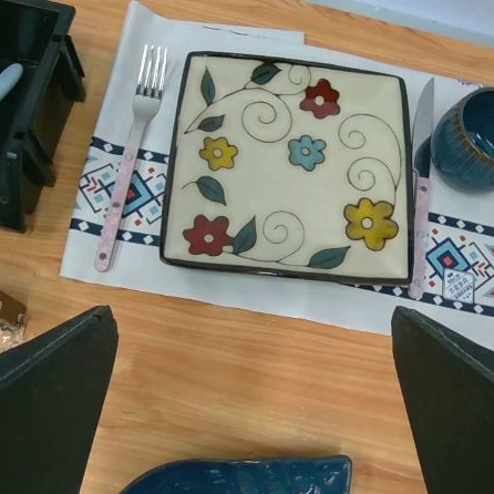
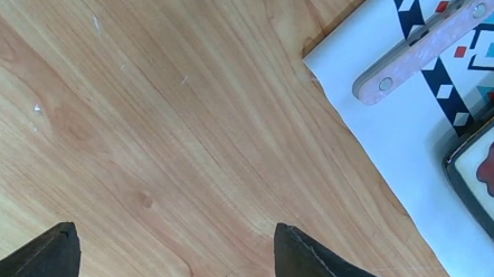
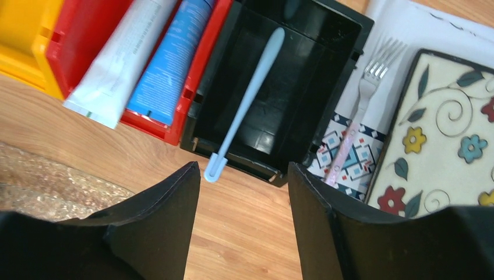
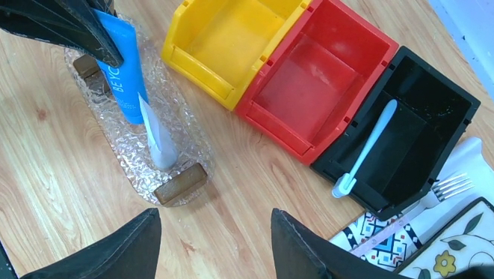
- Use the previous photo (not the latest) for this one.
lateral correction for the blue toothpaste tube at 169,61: left
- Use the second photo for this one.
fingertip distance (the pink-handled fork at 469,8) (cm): 15.9
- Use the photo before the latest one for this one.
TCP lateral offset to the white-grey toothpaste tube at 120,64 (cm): left: 11.0
